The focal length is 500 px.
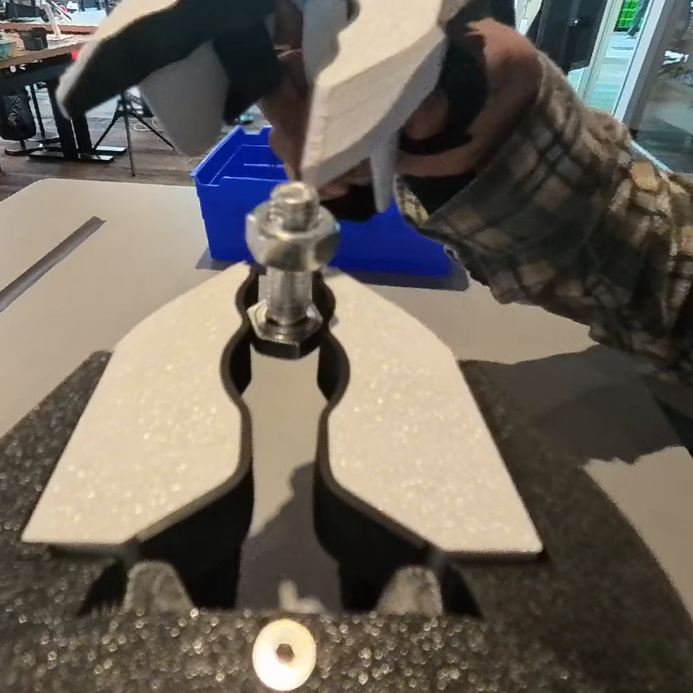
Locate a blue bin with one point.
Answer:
(242,210)

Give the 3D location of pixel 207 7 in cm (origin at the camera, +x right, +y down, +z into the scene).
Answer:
(-4.5, -10.8, 14.7)

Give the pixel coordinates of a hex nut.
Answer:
(292, 238)

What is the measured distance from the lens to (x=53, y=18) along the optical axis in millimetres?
2423

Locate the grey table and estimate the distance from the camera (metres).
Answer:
(93, 295), 0.483 metres

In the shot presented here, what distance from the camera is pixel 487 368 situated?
1.434ft

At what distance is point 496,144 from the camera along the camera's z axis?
9.04 inches

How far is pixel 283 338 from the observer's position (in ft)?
0.359

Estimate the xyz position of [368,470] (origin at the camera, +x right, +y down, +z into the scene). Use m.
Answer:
(0.002, 0.018, 0.075)

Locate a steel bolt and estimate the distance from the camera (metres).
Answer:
(284, 298), 0.104 metres

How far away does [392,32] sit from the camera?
0.409 ft

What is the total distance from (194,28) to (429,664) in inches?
6.73

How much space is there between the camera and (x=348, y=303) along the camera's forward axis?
0.363 feet

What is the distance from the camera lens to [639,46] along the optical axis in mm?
3532

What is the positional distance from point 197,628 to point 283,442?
30.7 centimetres

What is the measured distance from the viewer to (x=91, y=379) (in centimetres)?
8.3
